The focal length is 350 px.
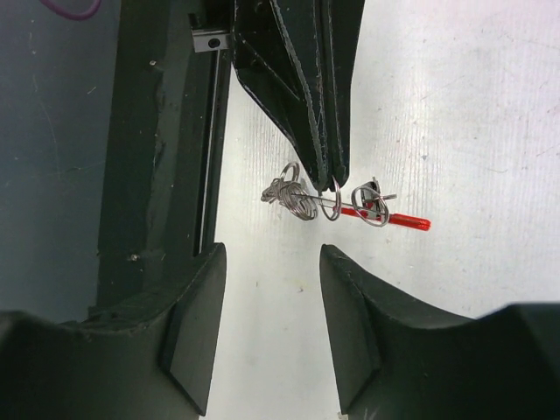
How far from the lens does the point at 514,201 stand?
33.2cm

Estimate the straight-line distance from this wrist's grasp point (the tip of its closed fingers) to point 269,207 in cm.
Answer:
24.0

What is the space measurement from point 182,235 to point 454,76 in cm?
34.5

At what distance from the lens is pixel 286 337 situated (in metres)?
0.38

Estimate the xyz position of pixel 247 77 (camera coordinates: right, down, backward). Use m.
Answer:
(-0.015, -0.065, -0.171)

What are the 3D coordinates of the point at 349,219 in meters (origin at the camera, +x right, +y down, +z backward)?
(0.076, 0.011, -0.367)

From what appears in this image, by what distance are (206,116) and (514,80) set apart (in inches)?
12.92

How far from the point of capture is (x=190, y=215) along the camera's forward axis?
41.1 cm

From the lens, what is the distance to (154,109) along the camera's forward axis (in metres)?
0.43

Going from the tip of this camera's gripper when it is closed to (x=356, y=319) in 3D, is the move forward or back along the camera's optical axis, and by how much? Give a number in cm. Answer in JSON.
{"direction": "back", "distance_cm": 6.7}

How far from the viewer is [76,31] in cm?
45.9

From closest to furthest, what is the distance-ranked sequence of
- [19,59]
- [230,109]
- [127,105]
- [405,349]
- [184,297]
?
[405,349] → [184,297] → [230,109] → [127,105] → [19,59]

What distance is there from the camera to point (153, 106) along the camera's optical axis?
42.7 cm

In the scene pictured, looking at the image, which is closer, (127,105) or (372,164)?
(372,164)

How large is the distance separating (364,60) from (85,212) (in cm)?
38.8

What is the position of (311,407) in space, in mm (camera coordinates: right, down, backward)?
(35, 214, -369)

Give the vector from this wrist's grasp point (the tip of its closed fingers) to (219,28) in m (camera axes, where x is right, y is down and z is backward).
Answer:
(-0.026, -0.106, -0.016)

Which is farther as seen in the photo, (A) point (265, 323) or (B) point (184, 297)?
(A) point (265, 323)

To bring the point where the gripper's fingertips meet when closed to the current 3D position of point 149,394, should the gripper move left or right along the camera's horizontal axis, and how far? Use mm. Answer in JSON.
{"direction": "left", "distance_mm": 21}

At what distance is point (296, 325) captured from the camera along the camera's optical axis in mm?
376

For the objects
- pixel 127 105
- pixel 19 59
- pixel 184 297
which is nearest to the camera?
pixel 184 297

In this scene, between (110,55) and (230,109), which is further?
(110,55)

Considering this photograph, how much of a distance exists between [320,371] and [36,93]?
51.6 cm

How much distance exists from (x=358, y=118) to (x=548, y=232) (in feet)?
0.70

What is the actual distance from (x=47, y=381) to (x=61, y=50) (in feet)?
1.82

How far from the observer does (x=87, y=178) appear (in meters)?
0.45

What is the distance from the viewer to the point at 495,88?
0.34m
